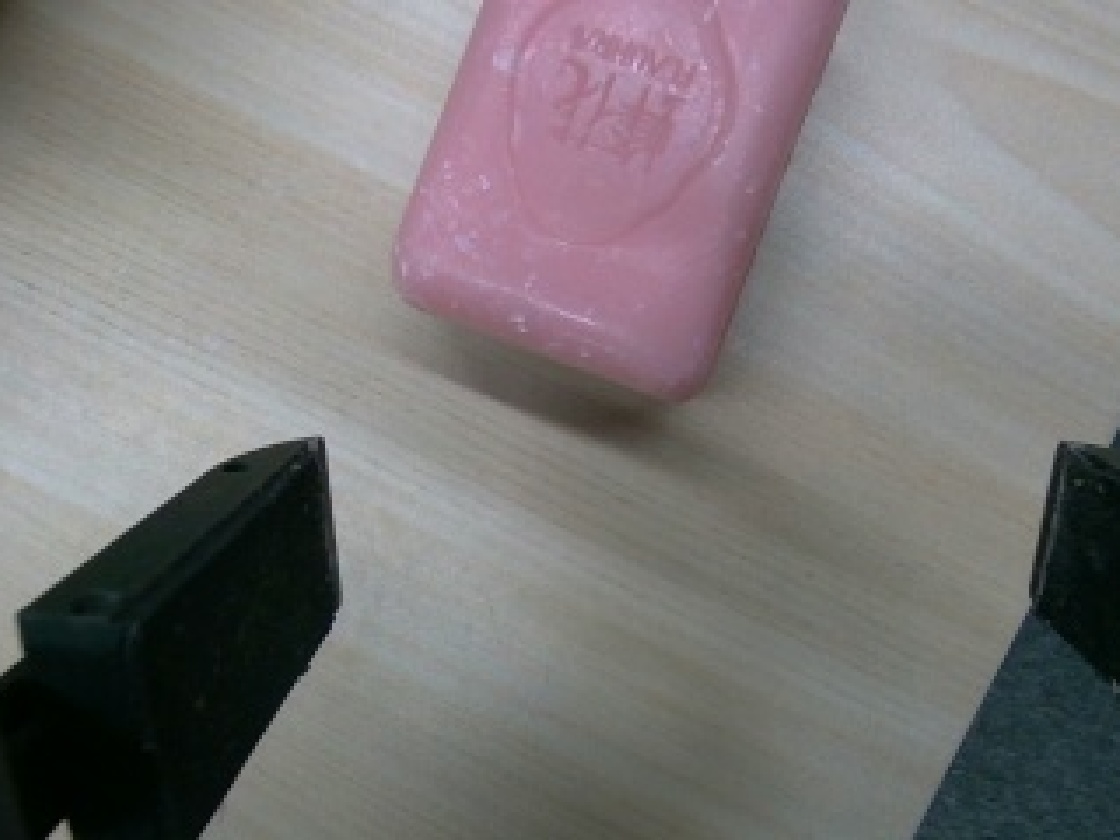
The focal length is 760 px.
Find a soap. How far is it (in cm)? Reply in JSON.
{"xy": [624, 176], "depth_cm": 11.3}
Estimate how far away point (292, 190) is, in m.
0.144
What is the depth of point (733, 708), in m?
0.145
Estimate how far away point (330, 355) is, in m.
0.145
